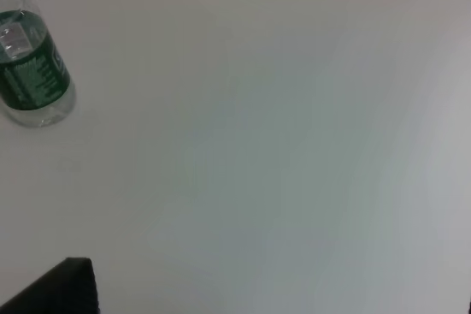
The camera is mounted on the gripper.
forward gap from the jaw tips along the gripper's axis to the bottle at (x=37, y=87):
25 centimeters
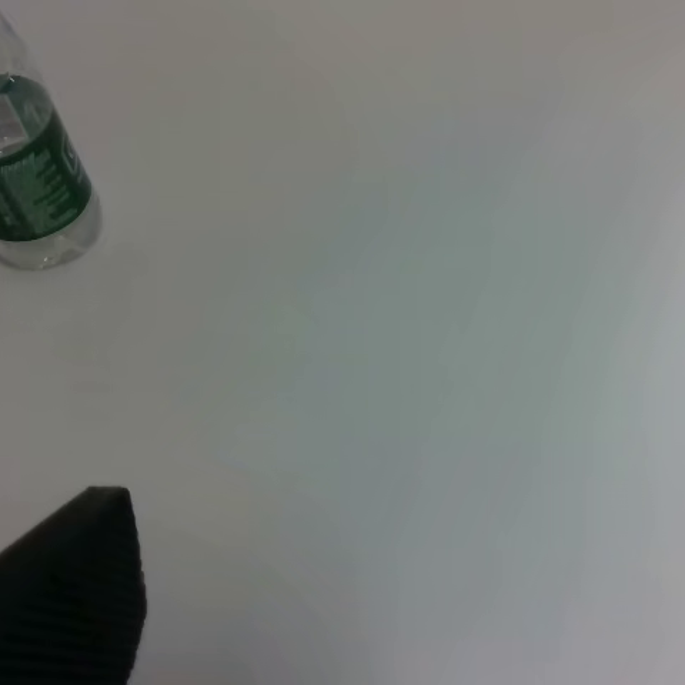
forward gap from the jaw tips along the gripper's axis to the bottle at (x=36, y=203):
25 centimeters
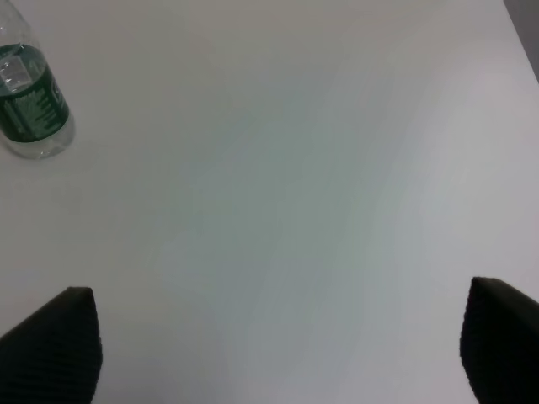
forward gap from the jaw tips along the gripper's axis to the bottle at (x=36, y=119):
25 centimeters
